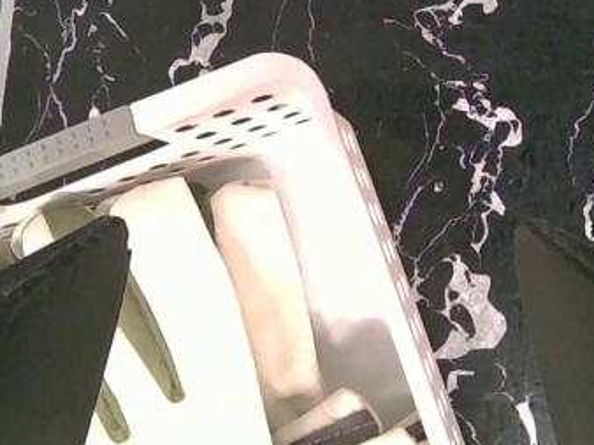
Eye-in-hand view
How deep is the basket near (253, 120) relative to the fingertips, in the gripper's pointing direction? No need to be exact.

0.09 m

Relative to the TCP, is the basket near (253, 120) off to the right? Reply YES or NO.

NO

